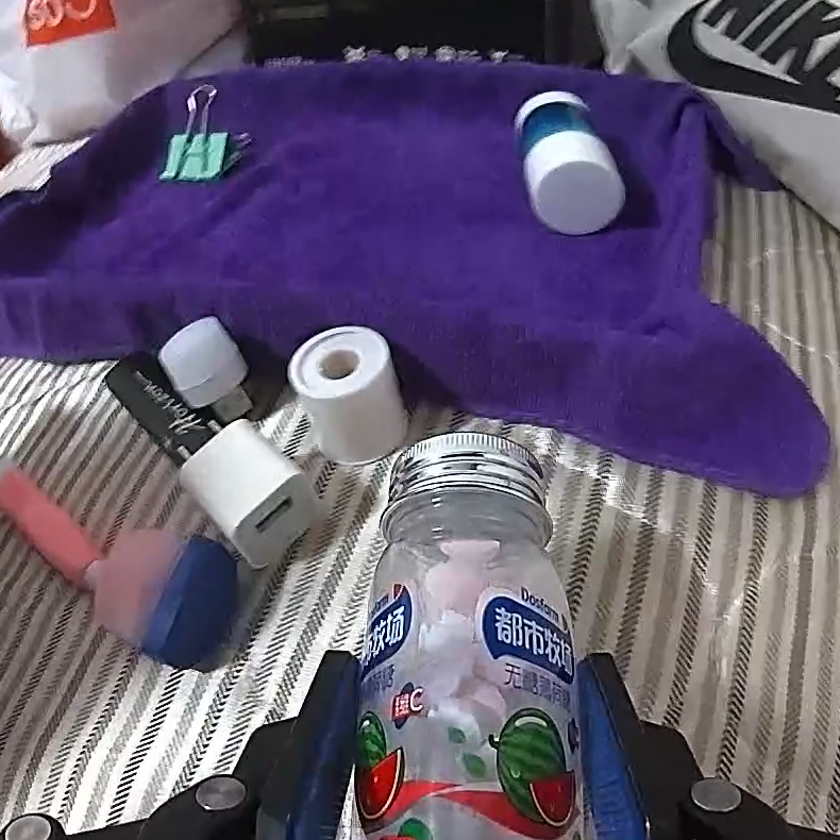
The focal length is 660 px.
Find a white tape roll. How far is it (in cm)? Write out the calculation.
Position in the image: (339, 372)
Edge pixels: (330, 330), (366, 462)
Span in the image = √((366 − 330)² + (462 − 330)²) = 137 px
Real span ≈ 4.0 cm
Distance from the camera = focal length × real span / span in the image = 660 × 4.0 / 137 = 19.3 cm
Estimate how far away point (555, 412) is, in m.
0.187
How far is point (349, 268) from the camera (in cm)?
24.2
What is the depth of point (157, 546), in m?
0.164
